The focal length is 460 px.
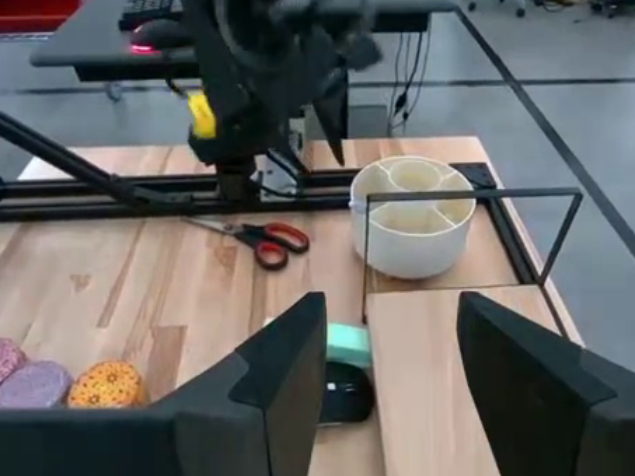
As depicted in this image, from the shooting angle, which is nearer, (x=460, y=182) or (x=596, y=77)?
(x=460, y=182)

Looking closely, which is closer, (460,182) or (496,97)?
(460,182)

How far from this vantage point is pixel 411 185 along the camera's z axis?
0.590 metres

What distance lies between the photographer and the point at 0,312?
1.839 ft

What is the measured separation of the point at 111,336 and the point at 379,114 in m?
1.947

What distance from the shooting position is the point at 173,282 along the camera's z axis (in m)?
0.584

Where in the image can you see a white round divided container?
(414,213)

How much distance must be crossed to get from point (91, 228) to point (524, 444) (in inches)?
27.07

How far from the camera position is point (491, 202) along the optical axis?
0.670m

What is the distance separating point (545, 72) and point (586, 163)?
1.091m

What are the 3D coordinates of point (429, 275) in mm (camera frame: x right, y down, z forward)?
(136, 45, 542)

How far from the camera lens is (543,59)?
10.290 feet

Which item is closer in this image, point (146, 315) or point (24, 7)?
point (146, 315)

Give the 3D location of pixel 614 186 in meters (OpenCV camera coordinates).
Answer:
(1.424, -0.245, 2.067)

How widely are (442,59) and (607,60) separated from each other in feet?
4.011

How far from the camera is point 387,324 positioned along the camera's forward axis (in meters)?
0.470

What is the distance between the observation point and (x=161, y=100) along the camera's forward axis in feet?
8.894

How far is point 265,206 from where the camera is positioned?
67.1 cm
